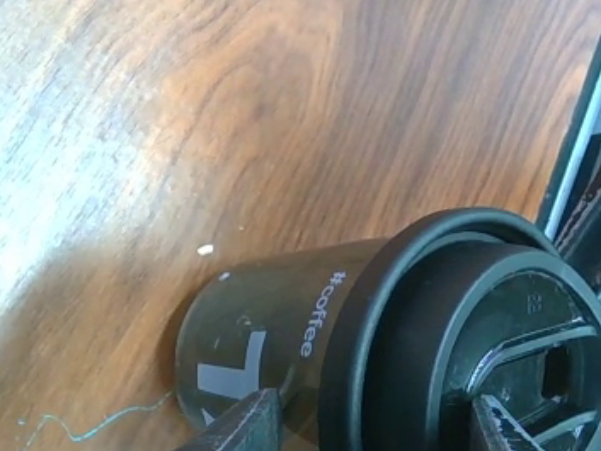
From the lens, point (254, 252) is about 23 cm away.
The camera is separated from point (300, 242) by 25 cm.
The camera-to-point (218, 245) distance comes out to 22 cm.
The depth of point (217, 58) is 23 cm.
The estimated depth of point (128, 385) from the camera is 20 cm.
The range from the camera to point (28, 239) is 19 cm.
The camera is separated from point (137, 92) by 21 cm.
